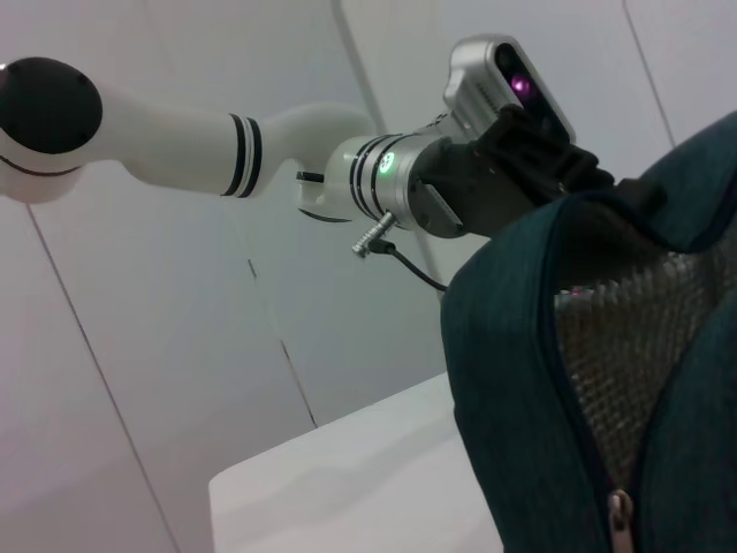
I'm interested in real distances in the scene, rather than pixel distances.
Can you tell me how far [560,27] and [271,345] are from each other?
0.770 meters

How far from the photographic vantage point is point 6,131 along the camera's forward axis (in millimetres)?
428

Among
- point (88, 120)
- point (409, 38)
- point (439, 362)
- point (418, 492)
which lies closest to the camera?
point (88, 120)

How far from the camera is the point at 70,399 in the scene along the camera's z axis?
4.048 feet

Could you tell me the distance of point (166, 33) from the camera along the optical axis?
1.218 metres

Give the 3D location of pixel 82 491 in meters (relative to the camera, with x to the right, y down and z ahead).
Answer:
(-0.521, 0.378, 1.248)

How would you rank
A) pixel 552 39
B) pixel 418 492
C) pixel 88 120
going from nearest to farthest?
pixel 88 120
pixel 418 492
pixel 552 39

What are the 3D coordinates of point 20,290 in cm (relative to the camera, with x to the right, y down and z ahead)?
(-60.8, 2.2, 120.3)

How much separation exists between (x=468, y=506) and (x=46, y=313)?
0.947m

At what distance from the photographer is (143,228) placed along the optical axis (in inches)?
48.55

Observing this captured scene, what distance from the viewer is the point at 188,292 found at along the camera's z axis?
1.256 meters

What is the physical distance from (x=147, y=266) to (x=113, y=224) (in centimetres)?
9.3

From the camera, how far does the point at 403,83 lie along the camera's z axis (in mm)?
1136

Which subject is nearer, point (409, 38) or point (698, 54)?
point (698, 54)

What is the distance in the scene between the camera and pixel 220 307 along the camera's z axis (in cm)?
126.9

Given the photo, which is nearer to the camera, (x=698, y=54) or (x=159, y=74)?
(x=698, y=54)

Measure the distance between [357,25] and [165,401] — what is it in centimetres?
74.5

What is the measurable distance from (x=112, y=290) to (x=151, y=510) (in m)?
0.407

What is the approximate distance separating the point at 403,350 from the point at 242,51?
0.623 m

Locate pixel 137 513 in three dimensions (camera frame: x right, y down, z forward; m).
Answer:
(-0.432, 0.425, 1.273)

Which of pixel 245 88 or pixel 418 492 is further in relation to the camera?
pixel 245 88

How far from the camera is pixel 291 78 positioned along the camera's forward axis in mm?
1265

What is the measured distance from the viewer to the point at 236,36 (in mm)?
1242
